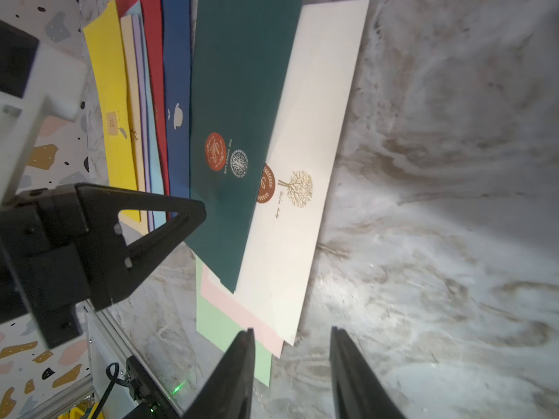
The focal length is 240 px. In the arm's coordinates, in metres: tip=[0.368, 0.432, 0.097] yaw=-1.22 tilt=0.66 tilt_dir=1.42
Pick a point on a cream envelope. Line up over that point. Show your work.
Cream envelope: pixel (270, 288)
Spot straight below the gripper: (358, 274)
Gap right in the picture ≈ -0.075 m
Gap up in the picture ≈ -0.031 m
Picture right, in the arm's axes = (cos(yaw), sin(yaw)) = (cos(-1.22), sin(-1.22)) = (0.344, -0.939)
Picture up, in the arm's axes = (-sin(yaw), cos(yaw)) = (0.939, 0.344)
Move = gap right · picture right + gap up · picture up = -0.075 · (0.344, -0.939) + (-0.031) · (0.939, 0.344) = (-0.055, 0.060) m
Goal = tip + move = (0.368, 0.432) + (-0.055, 0.060) = (0.313, 0.492) m
Length of the move = √((-0.055)² + 0.060²) = 0.081 m
Lined up already (within 0.02 m)? 0.081 ≥ 0.02, so no
